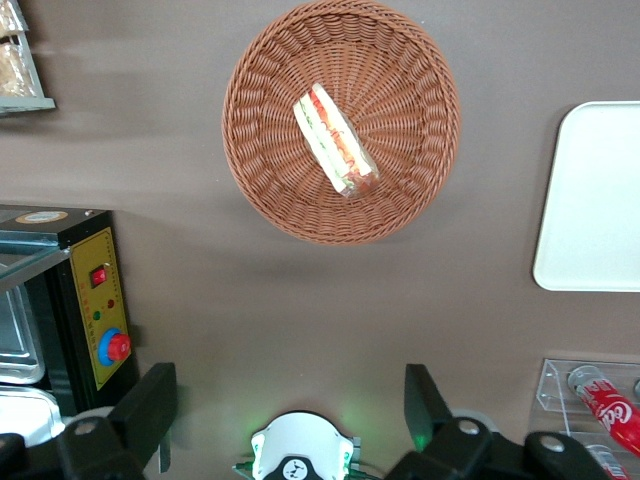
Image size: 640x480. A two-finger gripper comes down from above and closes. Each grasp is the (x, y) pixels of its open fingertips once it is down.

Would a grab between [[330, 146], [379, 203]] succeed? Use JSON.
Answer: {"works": false, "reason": "slips"}

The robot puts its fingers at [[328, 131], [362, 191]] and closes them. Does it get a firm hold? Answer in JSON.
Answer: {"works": false, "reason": "slips"}

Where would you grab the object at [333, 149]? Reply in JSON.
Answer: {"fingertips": [[318, 175], [367, 137]]}

